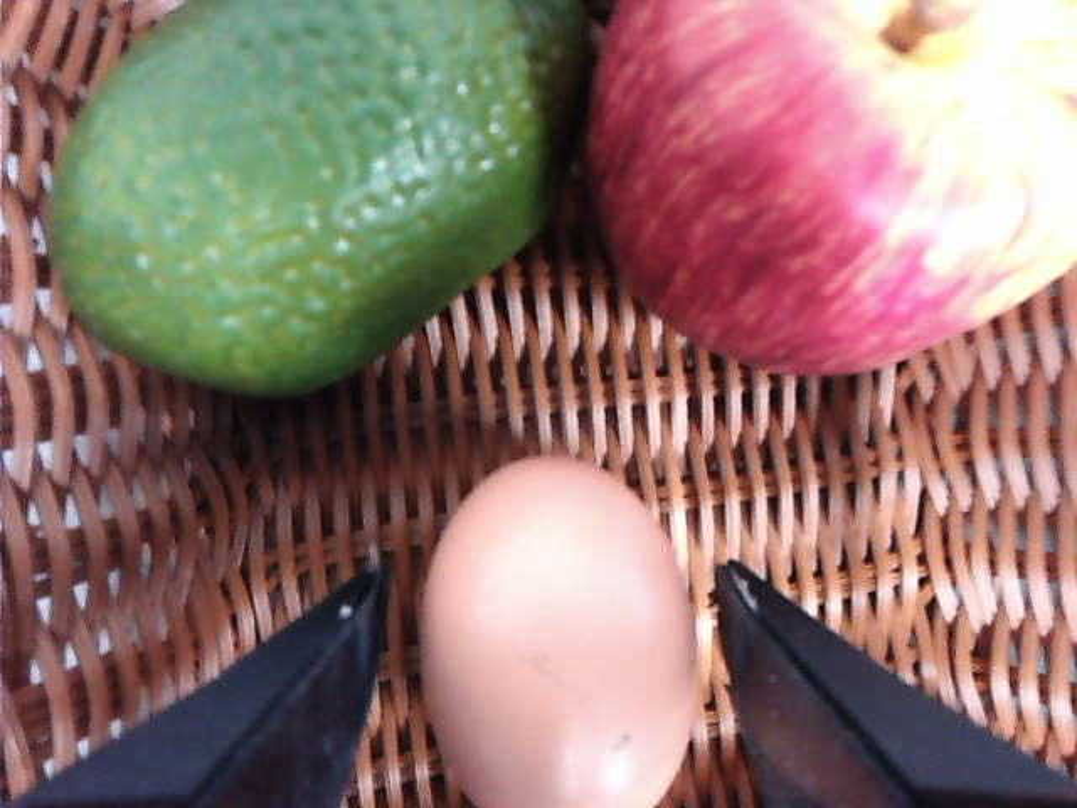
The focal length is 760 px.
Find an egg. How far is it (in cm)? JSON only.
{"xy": [559, 648], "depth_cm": 10.8}
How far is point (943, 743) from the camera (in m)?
0.075
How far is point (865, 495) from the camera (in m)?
0.150
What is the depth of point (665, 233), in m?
0.097
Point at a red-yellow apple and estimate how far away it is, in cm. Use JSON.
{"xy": [842, 167], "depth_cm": 8.1}
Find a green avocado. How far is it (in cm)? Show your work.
Position in the image: (303, 177)
Edge pixels: (51, 196), (552, 196)
Apparent size = 552 - 51 = 501 px
Actual size ≈ 6.5 cm
Depth = focal length × actual size / apparent size = 760 × 6.5 / 501 = 9.9 cm
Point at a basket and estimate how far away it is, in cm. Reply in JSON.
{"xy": [808, 457], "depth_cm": 15.0}
